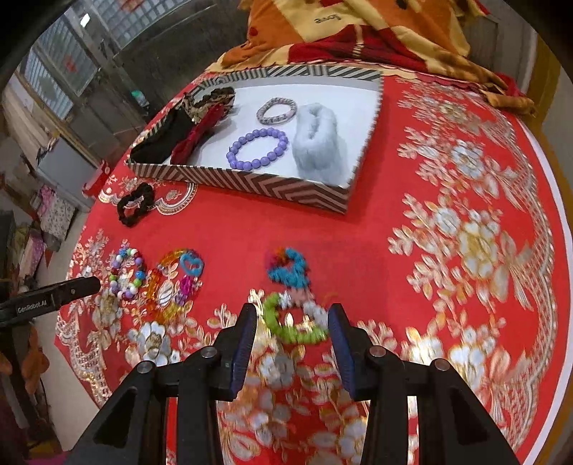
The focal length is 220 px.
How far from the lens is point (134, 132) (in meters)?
1.00

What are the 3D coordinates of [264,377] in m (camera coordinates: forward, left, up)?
(0.143, 0.018, -0.091)

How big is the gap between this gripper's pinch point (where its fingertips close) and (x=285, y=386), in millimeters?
60

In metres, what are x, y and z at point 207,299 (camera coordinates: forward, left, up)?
(0.175, 0.069, -0.040)

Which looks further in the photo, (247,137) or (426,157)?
(247,137)

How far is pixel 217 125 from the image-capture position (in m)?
0.27

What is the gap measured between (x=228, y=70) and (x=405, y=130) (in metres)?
0.45

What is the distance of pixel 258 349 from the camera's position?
0.15m

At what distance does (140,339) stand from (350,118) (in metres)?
0.34

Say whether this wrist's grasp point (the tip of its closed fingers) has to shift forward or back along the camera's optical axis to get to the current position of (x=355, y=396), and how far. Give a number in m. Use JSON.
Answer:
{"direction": "back", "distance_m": 0.067}

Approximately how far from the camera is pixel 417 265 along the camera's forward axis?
14.8cm

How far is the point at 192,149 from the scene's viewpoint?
0.24 m

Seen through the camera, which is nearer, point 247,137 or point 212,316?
point 212,316

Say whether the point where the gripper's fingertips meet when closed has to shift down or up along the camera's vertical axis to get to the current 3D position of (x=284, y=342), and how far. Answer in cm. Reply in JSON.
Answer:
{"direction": "down", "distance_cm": 2.8}

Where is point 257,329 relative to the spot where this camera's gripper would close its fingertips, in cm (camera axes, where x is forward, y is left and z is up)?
(2.8, 2.4, -2.1)

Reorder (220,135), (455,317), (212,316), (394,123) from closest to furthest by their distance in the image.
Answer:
1. (455,317)
2. (212,316)
3. (394,123)
4. (220,135)

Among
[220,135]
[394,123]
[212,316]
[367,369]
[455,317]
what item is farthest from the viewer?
[220,135]

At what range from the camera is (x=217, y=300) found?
0.17 m

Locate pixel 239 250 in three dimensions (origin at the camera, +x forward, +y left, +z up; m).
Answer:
(0.185, 0.042, 0.001)

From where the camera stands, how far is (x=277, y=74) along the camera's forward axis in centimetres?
26.5

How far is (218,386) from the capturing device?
2.41 inches

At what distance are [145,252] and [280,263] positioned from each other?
0.16m

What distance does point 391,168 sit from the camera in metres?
0.18

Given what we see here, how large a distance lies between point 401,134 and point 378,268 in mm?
162

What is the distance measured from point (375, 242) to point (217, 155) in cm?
20.6

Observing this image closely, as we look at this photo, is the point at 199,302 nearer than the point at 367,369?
No

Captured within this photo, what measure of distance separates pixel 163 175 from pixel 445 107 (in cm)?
40.0
